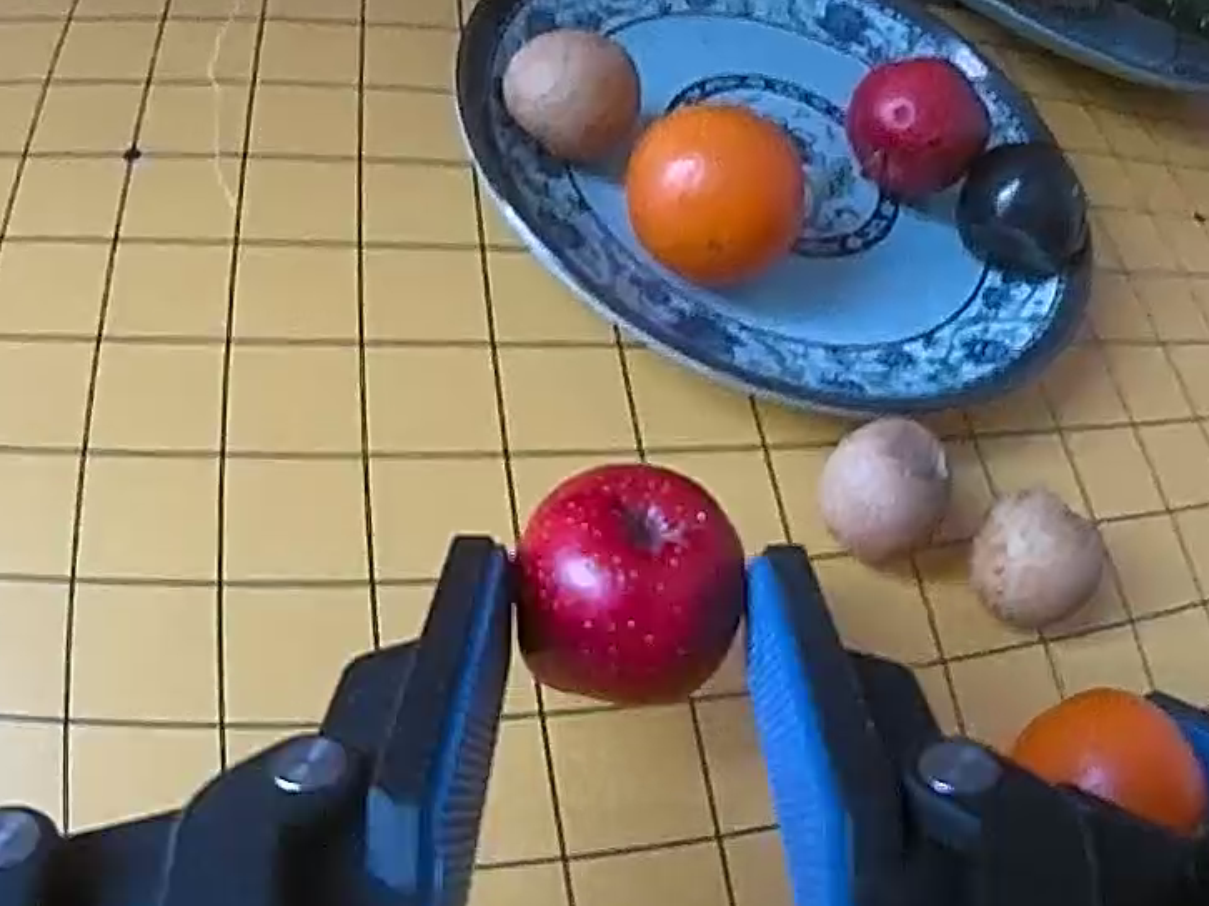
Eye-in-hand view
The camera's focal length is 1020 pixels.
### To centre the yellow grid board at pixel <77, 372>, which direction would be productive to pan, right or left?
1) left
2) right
1

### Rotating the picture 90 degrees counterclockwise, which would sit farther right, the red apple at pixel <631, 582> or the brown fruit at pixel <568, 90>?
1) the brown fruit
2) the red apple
2

